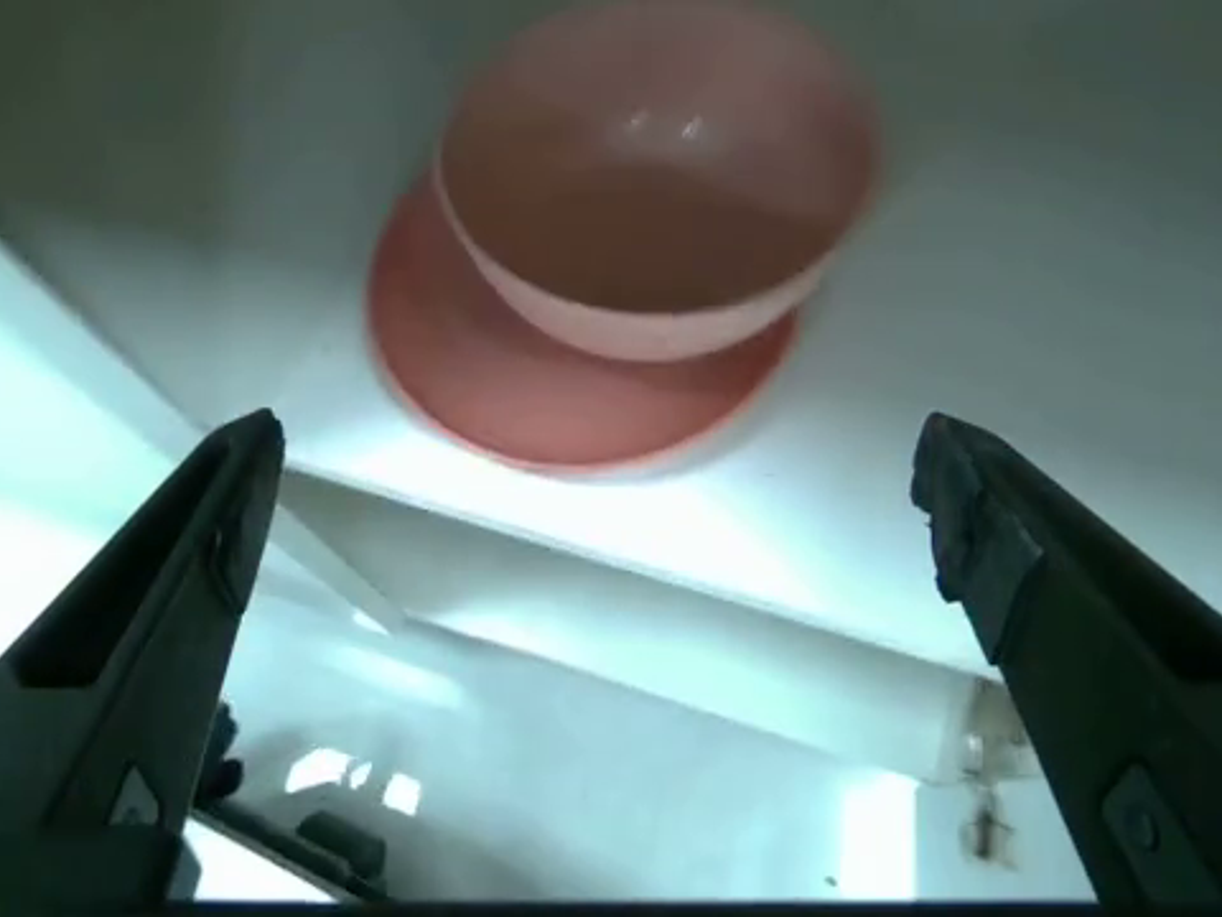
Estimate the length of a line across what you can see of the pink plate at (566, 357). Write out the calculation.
True size ≈ 14.0 cm
Endpoints: (370, 286), (728, 417)
Size in pixels = √((728 - 370)² + (417 - 286)²) = 381 px
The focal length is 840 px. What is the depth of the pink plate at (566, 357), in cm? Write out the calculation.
Depth = focal length × true size / size in pixels = 840 × 14.0 / 381 = 30.9 cm
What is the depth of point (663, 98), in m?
0.296
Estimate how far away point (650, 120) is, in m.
0.302
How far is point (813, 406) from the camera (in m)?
0.291
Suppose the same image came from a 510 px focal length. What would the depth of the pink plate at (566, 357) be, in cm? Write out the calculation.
Depth = focal length × true size / size in pixels = 510 × 14.0 / 381 = 18.7 cm
